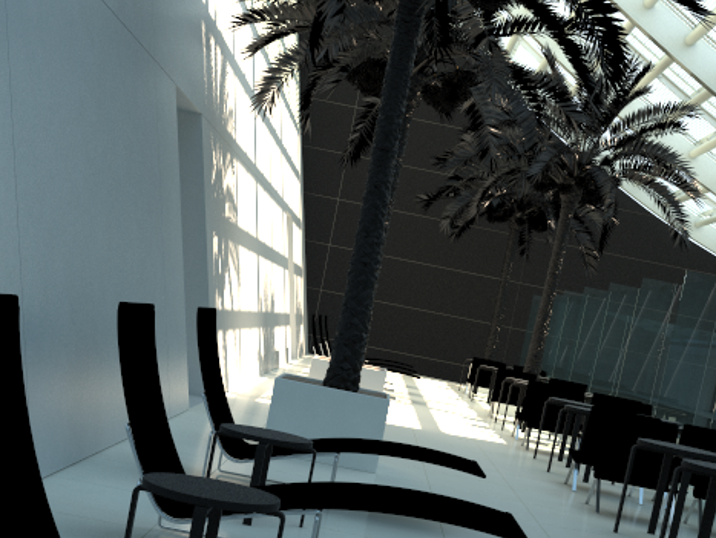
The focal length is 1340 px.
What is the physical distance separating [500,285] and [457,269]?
329cm

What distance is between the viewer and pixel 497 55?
16325 millimetres

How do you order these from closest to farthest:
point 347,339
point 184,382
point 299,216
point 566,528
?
1. point 566,528
2. point 347,339
3. point 184,382
4. point 299,216

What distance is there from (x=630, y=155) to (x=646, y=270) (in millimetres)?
11148

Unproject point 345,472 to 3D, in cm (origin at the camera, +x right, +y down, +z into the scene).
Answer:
(-10, 168, 1098)

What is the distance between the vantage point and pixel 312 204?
36.7 meters

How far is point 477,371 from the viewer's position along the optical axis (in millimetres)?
27481

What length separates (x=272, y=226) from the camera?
25.6 m

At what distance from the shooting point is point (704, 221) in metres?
34.9

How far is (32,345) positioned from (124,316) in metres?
1.81

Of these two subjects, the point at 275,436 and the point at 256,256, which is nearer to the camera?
the point at 275,436

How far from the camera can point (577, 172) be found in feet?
81.7

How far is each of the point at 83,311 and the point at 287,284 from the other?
793 inches

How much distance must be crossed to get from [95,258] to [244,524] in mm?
2847

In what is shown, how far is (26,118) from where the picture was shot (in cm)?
795

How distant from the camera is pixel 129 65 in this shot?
37.3 ft

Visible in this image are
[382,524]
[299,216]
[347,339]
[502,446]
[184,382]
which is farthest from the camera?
[299,216]

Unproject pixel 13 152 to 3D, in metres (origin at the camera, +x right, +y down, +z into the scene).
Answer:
(-1.90, -0.63, 7.60)

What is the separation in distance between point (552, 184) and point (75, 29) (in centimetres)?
1723

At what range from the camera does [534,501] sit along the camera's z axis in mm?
11510

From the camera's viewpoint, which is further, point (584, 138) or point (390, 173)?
point (584, 138)

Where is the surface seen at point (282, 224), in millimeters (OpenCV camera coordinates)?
(-1567, -891, 28521)

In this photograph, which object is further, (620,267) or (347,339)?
(620,267)
